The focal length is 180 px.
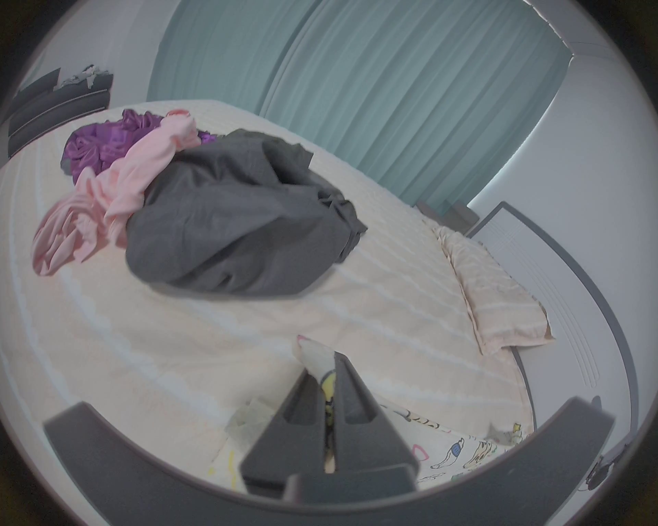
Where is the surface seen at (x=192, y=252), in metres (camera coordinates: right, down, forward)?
(-0.101, -0.008, 0.112)

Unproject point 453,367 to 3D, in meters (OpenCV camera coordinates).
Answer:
(0.235, 0.197, 0.260)

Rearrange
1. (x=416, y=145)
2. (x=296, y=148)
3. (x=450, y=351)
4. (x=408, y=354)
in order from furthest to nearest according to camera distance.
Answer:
1. (x=416, y=145)
2. (x=296, y=148)
3. (x=450, y=351)
4. (x=408, y=354)

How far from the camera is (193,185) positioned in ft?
0.50

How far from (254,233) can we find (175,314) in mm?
108

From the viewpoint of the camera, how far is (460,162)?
104.9 centimetres

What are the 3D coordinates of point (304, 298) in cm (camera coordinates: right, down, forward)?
(-2.9, 4.4, 21.5)

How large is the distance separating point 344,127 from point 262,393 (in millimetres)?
1410

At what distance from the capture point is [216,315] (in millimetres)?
151

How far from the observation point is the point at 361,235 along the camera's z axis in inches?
15.93

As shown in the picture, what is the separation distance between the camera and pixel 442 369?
0.804 feet

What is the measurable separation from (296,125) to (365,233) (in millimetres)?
1168

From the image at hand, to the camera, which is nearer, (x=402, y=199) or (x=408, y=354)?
(x=408, y=354)

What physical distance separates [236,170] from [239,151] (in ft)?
0.08

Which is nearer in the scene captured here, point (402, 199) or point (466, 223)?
point (466, 223)

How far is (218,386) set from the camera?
113mm

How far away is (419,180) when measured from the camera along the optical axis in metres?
1.22

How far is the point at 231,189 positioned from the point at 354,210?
28.0 centimetres

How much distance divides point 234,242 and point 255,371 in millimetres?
114

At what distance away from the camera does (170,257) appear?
0.11 meters

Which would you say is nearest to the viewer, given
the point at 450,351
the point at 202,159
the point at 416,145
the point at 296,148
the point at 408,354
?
the point at 202,159

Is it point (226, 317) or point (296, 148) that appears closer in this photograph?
point (226, 317)

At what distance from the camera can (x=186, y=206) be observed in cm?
12.2
